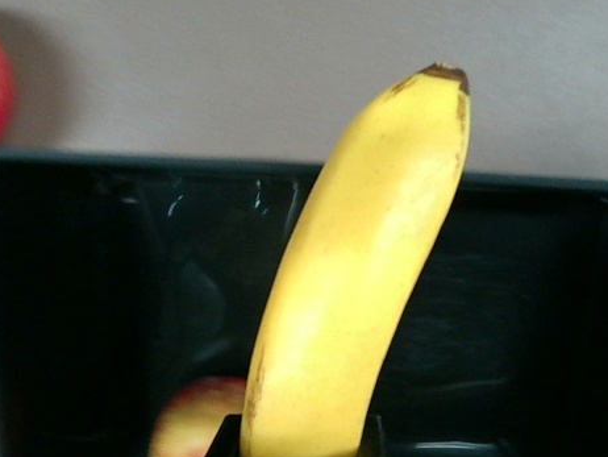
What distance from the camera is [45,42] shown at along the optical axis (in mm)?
287

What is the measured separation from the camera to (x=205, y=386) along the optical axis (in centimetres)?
27.9

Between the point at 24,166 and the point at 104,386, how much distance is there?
15.6 centimetres

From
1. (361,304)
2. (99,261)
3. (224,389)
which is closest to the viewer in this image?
(361,304)

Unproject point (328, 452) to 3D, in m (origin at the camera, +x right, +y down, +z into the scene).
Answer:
(0.006, 0.059, 0.130)

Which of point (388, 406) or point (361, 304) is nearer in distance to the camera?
point (361, 304)

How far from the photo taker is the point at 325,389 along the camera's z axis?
128mm

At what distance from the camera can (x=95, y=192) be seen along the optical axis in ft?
0.964

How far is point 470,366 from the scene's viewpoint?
0.311 m

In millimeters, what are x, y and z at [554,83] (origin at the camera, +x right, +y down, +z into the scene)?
(143, -82, 289)

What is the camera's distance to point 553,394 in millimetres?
314

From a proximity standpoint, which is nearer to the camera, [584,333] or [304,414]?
[304,414]

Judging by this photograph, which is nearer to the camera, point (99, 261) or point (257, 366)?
point (257, 366)

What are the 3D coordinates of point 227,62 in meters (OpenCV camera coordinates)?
(-0.041, -0.090, 0.288)

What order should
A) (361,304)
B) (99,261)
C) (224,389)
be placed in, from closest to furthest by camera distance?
(361,304)
(224,389)
(99,261)

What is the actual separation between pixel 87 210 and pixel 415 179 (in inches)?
8.57

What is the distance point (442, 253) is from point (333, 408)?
190 mm

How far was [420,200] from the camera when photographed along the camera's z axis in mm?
128

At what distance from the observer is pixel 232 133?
0.294 metres

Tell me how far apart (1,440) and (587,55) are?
0.351 m

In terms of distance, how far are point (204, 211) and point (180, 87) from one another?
0.069 metres

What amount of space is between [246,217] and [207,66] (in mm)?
85

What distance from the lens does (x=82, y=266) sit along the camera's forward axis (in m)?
0.284
